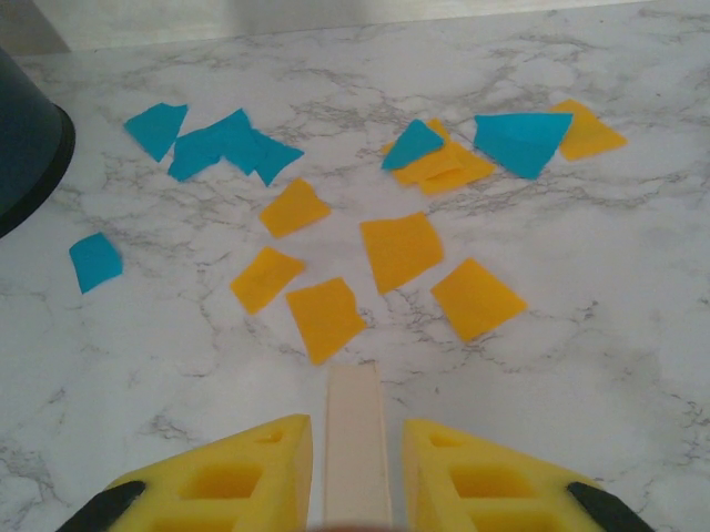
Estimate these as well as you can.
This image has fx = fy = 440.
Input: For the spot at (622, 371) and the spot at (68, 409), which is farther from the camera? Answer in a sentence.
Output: The farther one is the spot at (68, 409).
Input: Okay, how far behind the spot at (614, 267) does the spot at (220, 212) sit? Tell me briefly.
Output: 0.078 m, approximately.
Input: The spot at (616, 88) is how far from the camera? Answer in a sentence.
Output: The spot at (616, 88) sits about 0.386 m away.
